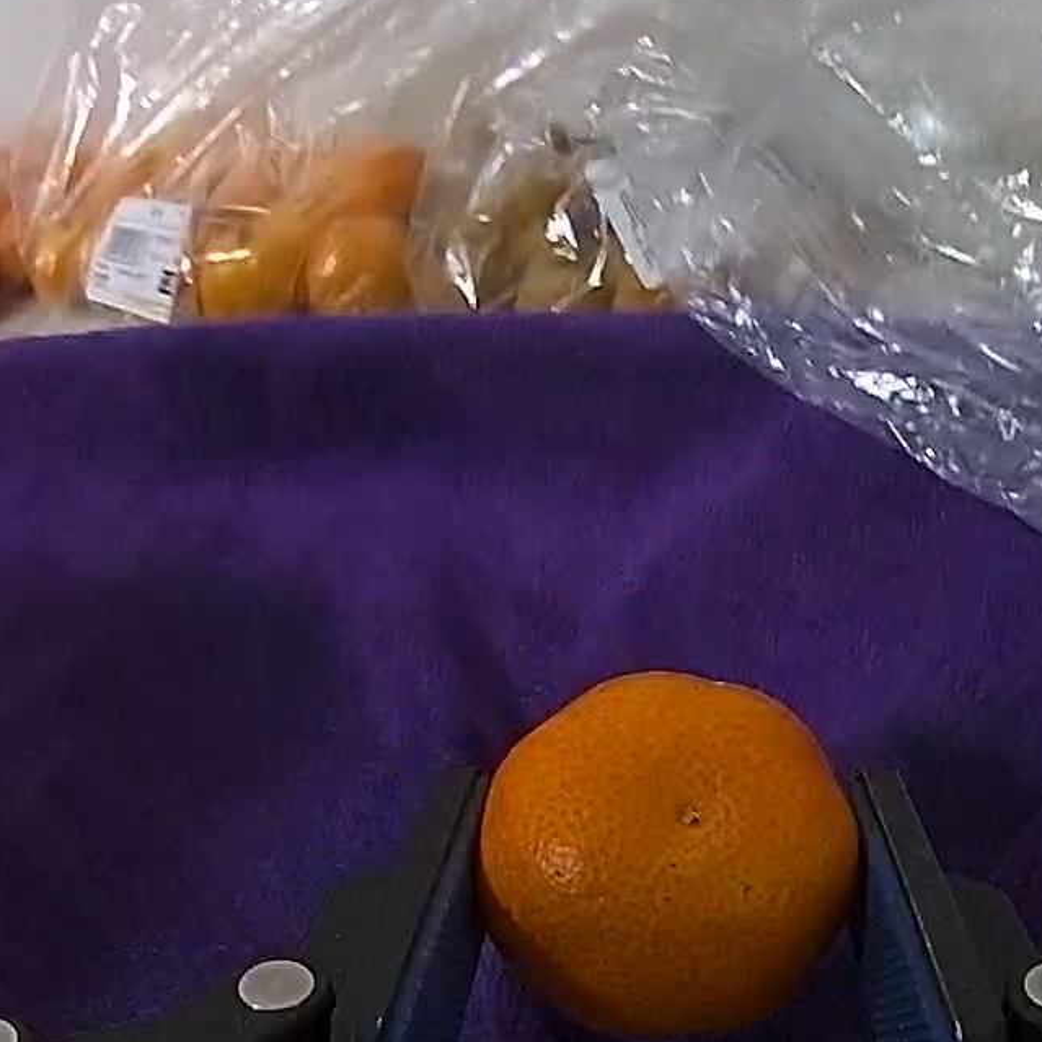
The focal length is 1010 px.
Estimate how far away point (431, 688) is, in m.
0.172
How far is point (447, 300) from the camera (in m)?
0.245
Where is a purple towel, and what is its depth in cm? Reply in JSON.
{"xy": [173, 610], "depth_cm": 19.8}
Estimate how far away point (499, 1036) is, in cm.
12.6
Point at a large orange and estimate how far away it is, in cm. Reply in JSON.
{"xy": [671, 830], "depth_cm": 9.9}
